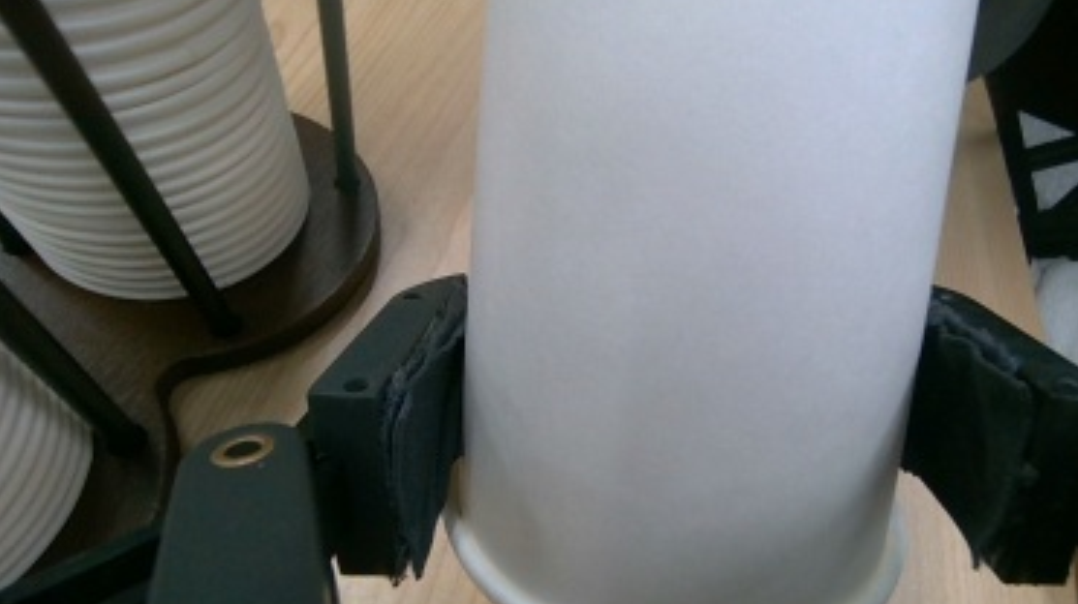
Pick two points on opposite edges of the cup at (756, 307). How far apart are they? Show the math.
Physical span ≈ 5.6 cm
Opposite edges: (471, 287), (923, 320)
Span in pixels = √((923 - 471)² + (320 - 287)²) = 453 px
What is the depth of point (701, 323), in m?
0.066
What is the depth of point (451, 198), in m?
0.240
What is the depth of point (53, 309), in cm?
17.3
